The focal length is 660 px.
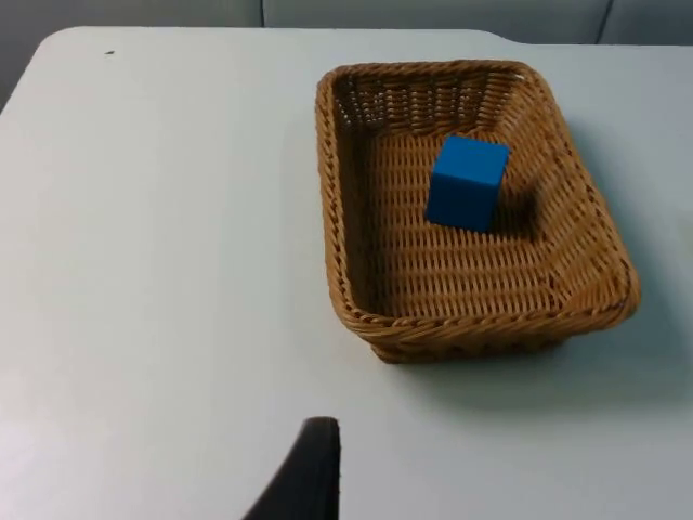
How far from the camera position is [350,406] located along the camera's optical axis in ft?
1.455

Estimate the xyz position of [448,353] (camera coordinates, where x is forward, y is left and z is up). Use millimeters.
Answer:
(453, -67, -56)

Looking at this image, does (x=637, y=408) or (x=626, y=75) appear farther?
(x=626, y=75)

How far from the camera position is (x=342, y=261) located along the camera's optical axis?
44.1cm

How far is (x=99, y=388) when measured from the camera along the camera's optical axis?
45.1 cm

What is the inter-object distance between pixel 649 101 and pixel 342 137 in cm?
32.6

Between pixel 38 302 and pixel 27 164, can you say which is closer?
pixel 38 302

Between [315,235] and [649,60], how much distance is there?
17.36 inches

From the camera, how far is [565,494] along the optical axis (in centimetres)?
40.6

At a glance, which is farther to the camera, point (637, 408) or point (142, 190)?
point (142, 190)

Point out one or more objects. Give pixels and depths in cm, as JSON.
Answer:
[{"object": "basket", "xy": [337, 249], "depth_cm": 45.2}, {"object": "blue cube", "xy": [466, 182], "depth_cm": 50.0}]

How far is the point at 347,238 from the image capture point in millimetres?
466

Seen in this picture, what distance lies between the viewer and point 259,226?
1.809ft

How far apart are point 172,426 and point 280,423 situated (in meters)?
0.070

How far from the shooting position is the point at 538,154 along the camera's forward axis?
55.0 cm

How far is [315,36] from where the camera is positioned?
74.8 cm

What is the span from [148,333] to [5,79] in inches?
22.83

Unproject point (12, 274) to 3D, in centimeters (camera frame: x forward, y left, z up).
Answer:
(51.4, 25.9, -0.2)
